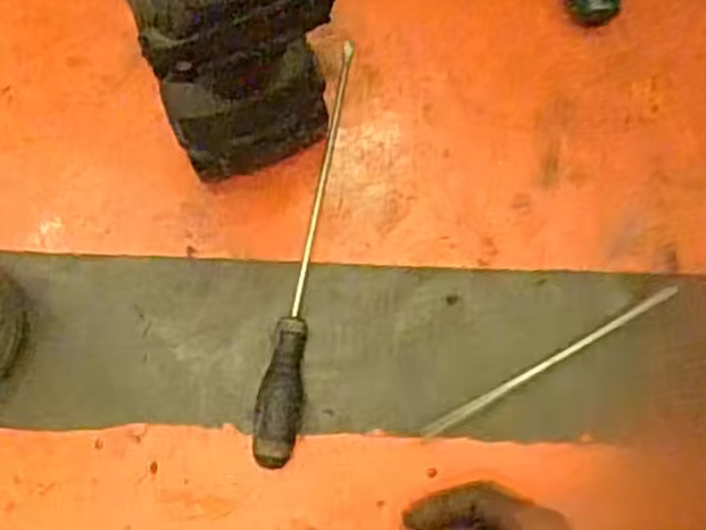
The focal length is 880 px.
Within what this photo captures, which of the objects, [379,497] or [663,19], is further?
[663,19]

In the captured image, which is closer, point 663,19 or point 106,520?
point 106,520

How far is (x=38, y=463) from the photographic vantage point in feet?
1.550

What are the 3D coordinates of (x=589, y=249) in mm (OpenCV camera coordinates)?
(132, -9, 499)

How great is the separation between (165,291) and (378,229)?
4.95 inches

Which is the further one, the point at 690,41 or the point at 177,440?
the point at 690,41

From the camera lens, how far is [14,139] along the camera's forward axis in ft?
1.658

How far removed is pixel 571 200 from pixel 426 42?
0.409ft

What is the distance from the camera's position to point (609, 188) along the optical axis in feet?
1.661

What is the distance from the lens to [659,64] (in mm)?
522

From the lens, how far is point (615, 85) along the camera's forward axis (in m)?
0.519

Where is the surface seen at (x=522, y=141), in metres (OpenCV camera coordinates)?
(0.097, -0.071, 0.510)

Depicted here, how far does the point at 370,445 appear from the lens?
47.7 centimetres

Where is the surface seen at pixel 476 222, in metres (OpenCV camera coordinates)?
(0.070, -0.024, 0.502)

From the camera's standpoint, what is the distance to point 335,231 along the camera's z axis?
497 millimetres

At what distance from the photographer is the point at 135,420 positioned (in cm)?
48.5

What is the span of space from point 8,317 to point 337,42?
0.809 feet

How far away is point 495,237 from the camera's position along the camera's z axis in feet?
1.639

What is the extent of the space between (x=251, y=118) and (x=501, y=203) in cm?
15.6

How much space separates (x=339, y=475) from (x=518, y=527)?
10.2 centimetres

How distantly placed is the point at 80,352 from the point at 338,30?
0.240m
